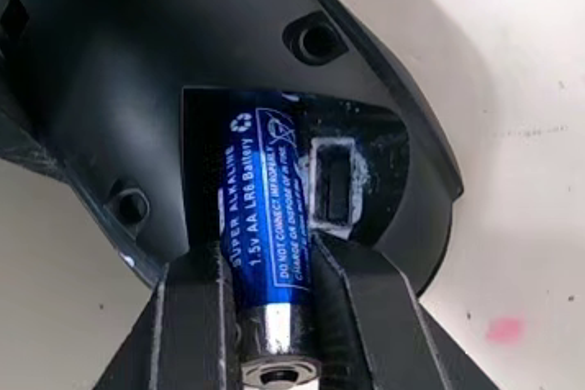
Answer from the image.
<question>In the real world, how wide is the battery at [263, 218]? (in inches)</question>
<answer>Somewhere near 0.5in.</answer>
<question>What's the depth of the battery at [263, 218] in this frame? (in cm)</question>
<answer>Its depth is about 9.8cm.</answer>
